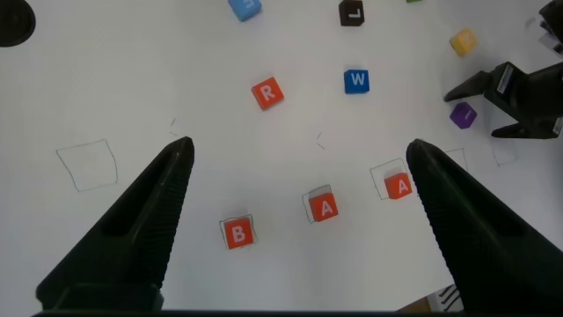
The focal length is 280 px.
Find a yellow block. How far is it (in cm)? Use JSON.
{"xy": [464, 41], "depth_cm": 43.5}
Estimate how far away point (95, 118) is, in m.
0.31
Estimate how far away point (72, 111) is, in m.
0.30
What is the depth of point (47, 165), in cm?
29.7
